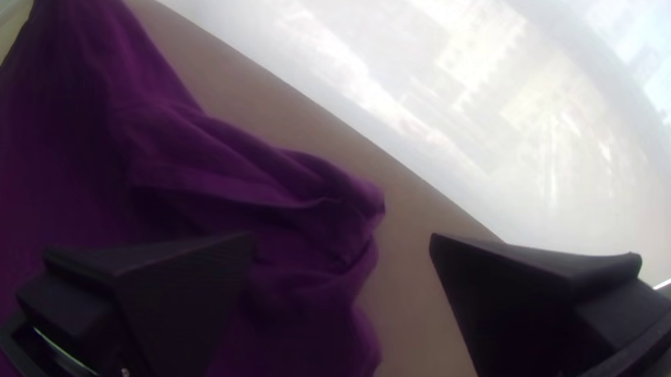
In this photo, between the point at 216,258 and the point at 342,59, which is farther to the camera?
the point at 342,59

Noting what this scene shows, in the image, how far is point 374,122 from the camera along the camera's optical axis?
539mm

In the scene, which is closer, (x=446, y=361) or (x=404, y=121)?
(x=446, y=361)

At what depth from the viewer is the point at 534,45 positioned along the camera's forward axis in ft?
0.900

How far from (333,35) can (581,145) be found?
0.458 m

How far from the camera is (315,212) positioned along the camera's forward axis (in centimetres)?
14.9

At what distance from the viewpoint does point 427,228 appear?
8.89 inches

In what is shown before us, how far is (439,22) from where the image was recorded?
0.339m

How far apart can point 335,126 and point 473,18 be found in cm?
26.4

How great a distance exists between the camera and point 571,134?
310mm

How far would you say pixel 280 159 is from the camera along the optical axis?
0.488 ft

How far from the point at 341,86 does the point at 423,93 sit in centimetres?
16.6

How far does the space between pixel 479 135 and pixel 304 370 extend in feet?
1.419

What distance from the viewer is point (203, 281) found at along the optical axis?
2.60 inches

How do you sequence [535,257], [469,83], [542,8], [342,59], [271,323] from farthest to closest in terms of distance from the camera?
[342,59] > [469,83] > [542,8] > [271,323] > [535,257]

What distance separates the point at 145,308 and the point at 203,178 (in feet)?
0.322

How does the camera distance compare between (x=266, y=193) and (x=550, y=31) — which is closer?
(x=266, y=193)

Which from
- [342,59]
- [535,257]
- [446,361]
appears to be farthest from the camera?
[342,59]

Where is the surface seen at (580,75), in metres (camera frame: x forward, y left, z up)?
(0.251, -0.329, 0.144)

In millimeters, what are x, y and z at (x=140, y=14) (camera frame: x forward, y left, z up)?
(256, 264, 223)

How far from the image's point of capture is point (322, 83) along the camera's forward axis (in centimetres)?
54.6

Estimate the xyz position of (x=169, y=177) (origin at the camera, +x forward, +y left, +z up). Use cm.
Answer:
(12.7, 8.4, 0.4)

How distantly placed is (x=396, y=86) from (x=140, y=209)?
0.434 m
